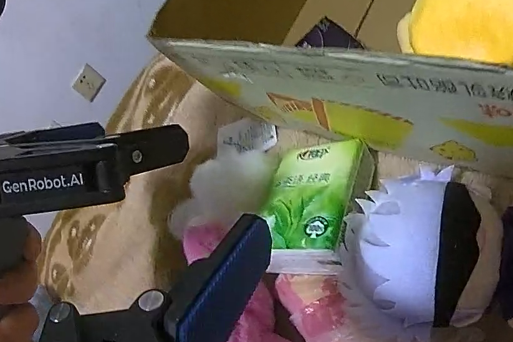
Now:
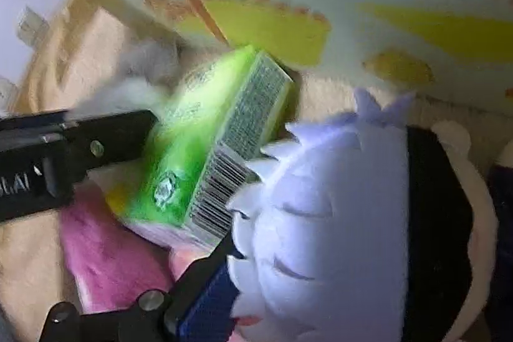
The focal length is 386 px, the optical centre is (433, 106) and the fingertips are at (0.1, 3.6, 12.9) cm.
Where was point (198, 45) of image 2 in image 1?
[296, 127]
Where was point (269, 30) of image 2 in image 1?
[368, 126]
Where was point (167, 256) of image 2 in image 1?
[274, 280]
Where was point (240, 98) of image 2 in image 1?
[358, 169]
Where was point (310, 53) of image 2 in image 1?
[394, 141]
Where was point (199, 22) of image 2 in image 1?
[311, 114]
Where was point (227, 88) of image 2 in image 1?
[349, 164]
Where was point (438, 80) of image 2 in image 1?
[479, 158]
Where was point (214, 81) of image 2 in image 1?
[334, 158]
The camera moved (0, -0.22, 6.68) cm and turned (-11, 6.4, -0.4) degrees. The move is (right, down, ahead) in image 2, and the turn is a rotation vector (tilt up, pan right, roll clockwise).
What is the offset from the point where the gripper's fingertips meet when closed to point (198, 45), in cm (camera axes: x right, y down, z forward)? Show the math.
Same point in image 1: (296, 127)
Lens distortion: too large to triangulate
Depth by eye ≈ 16.1 cm
Right of the camera ≈ -11.5 cm
Down from the camera ≈ -3.0 cm
From the fingertips = (right, down, depth) - fingertips = (-11.5, -3.0, 16.1) - (0.1, 3.6, 12.9) = (-11.6, -6.6, 3.2) cm
Between the fingers? no
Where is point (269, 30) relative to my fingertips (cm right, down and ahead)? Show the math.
Same point in image 1: (368, 126)
Lens distortion: too large to triangulate
Depth by eye ≈ 11.2 cm
Right of the camera ≈ -5.2 cm
Down from the camera ≈ -2.4 cm
From the fingertips = (right, down, depth) - fingertips = (-5.2, -2.4, 11.2) - (0.1, 3.6, 12.9) = (-5.3, -6.0, -1.7) cm
Between the fingers? no
